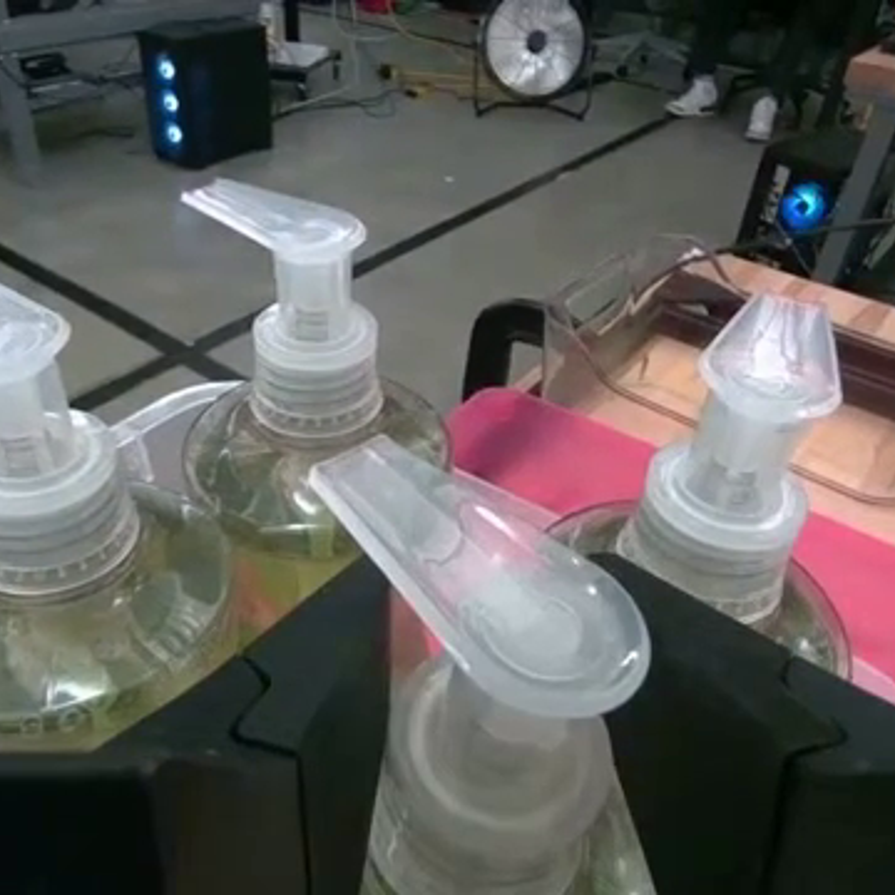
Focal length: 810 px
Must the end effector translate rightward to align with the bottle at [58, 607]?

No

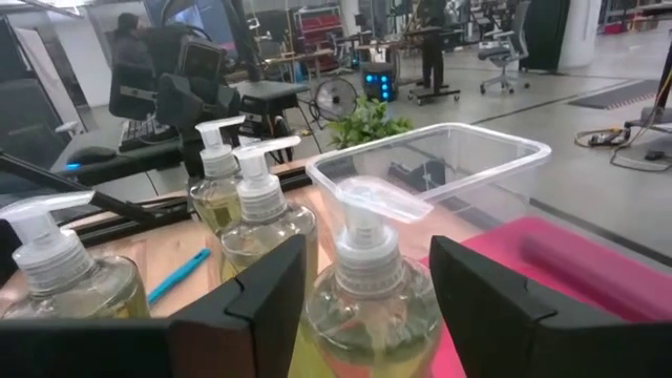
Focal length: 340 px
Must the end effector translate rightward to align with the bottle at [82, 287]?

No

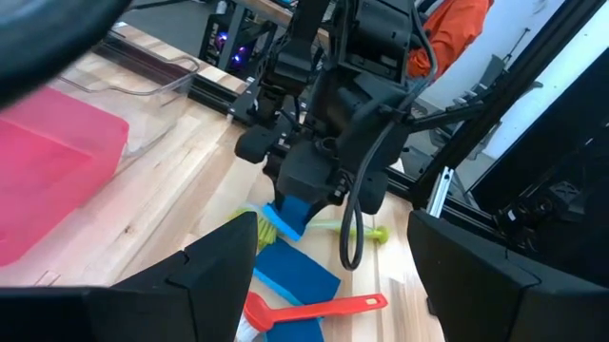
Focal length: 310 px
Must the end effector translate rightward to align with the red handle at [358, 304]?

Yes

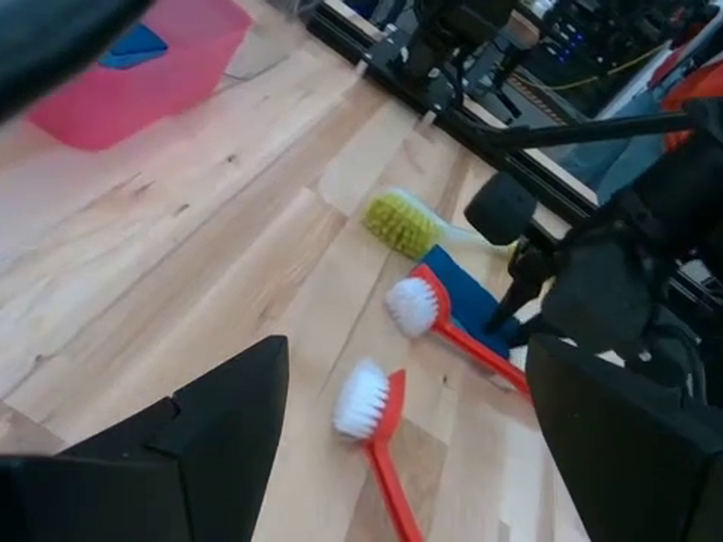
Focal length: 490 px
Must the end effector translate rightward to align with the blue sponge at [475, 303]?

Yes

